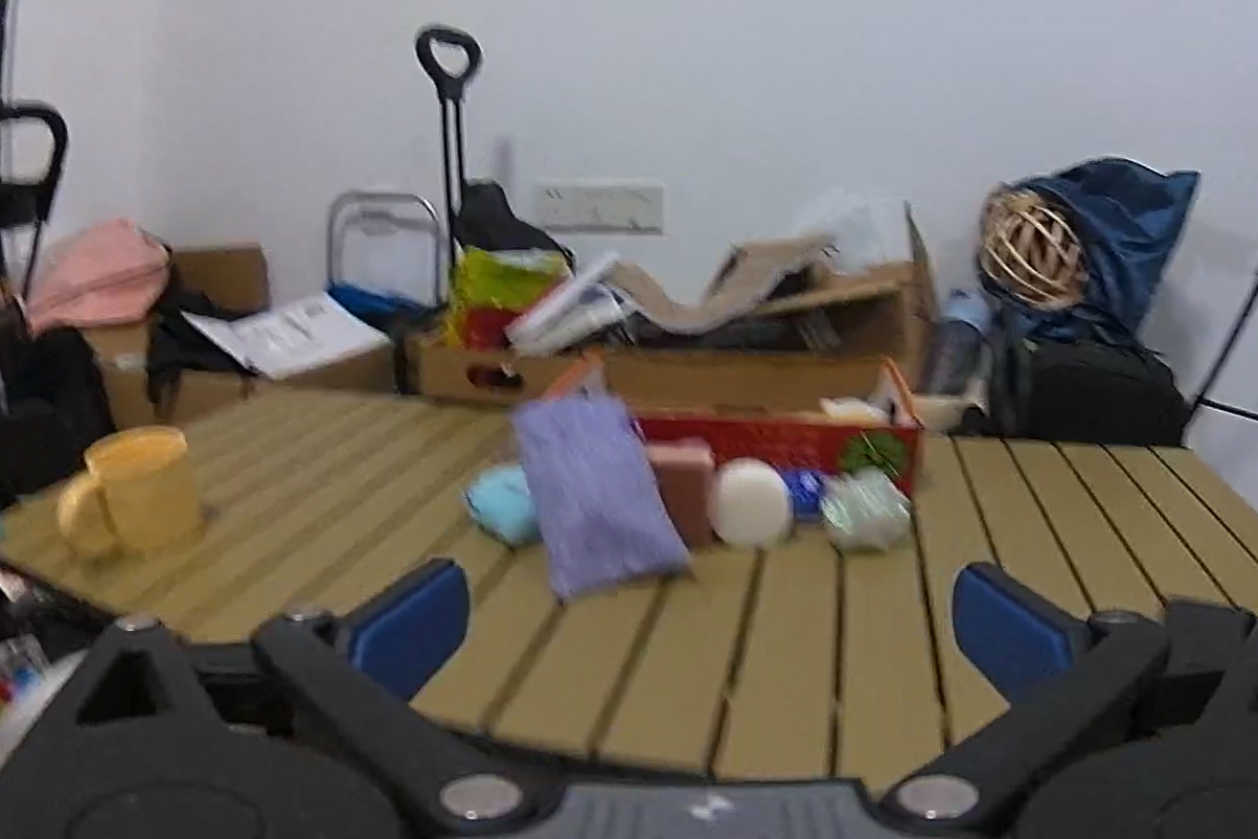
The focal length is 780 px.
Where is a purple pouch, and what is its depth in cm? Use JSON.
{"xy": [608, 529], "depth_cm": 51.7}
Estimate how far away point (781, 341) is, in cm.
92.1
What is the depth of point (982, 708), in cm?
38.6
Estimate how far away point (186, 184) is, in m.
1.611
